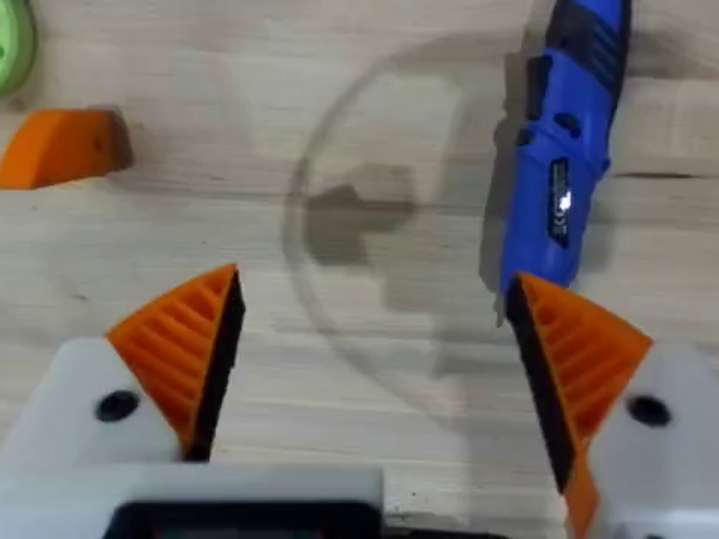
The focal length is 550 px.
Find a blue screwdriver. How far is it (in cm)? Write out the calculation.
Position in the image: (577, 74)
Endpoints: (517, 139), (607, 151)
Size in the image = sqrt((607 - 517)^2 + (151 - 139)^2) = 91 px
True size: about 5.0 cm
Depth = focal length * true size / size in the image = 550 * 5.0 / 91 = 30.2 cm
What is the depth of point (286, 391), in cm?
39.0
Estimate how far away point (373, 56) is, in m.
0.331
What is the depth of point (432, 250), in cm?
36.0
